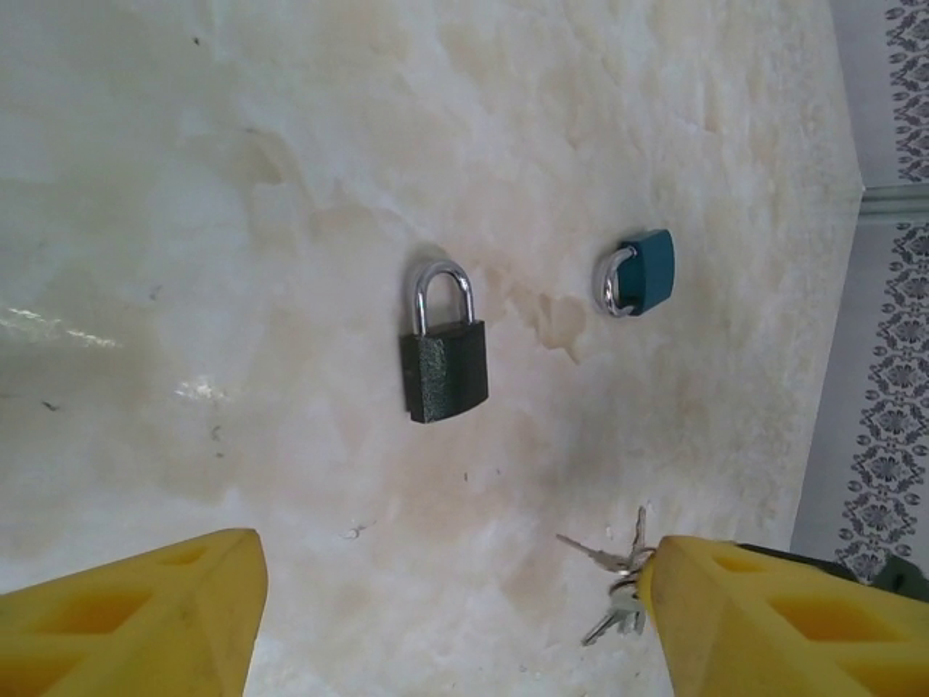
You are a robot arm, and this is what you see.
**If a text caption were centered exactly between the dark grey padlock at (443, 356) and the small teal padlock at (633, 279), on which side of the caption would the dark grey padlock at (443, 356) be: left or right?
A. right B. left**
B.

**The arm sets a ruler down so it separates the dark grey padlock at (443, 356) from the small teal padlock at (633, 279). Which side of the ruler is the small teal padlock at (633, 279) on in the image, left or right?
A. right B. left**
A.

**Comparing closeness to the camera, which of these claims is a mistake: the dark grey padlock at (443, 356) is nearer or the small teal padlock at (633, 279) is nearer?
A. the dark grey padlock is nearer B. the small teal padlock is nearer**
B.

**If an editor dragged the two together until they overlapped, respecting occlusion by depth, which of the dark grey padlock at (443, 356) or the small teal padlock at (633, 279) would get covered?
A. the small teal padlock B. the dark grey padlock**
A.

